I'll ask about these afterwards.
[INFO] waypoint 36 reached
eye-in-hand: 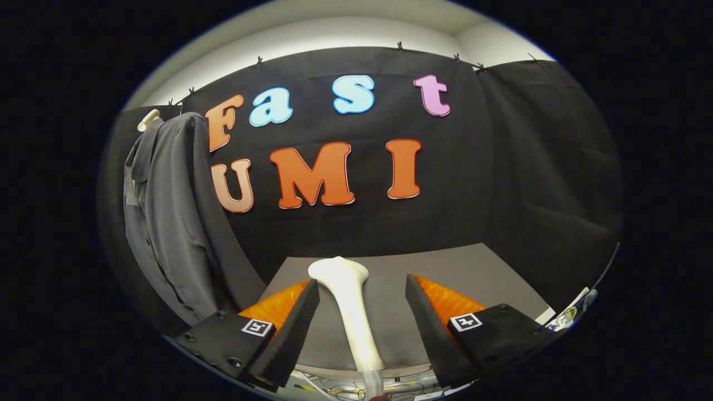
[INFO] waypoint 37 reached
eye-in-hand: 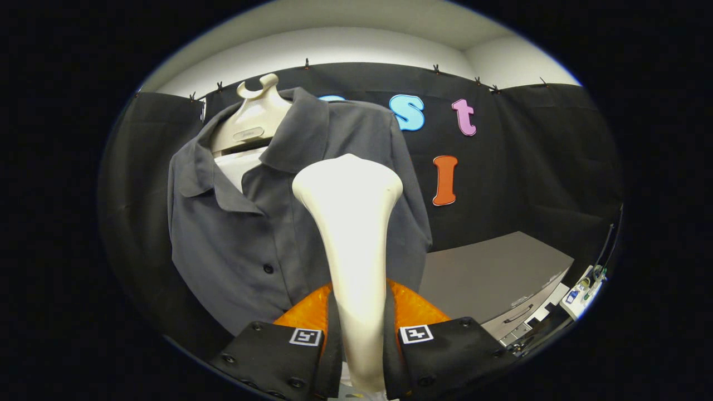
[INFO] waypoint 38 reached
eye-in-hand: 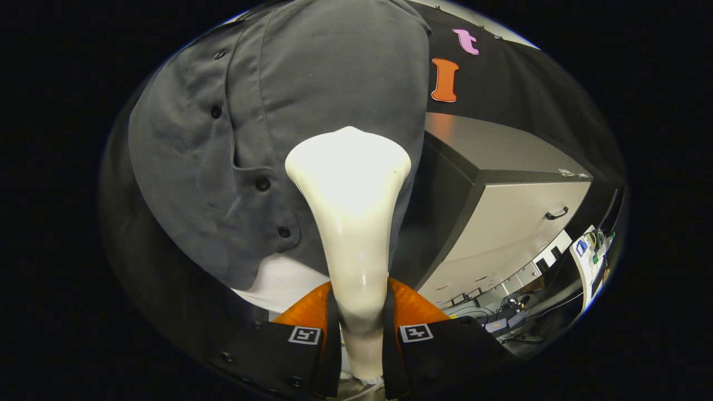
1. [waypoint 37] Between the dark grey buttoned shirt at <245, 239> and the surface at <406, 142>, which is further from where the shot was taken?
surface at <406, 142>
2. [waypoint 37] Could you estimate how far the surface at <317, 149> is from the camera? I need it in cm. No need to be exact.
19
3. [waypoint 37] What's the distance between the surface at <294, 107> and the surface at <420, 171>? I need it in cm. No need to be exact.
87
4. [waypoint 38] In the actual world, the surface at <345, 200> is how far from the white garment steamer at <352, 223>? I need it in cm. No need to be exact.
2
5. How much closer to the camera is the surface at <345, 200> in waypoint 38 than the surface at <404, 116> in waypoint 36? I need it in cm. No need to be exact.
66
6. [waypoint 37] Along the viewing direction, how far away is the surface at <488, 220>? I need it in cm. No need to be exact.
108
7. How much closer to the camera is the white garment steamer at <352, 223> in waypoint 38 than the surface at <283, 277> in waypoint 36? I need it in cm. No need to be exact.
24
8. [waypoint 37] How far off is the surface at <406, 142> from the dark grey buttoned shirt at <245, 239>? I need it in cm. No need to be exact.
91
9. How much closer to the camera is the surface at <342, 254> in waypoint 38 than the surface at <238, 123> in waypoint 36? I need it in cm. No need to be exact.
56
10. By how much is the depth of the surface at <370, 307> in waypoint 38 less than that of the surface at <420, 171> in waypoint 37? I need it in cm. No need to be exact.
83
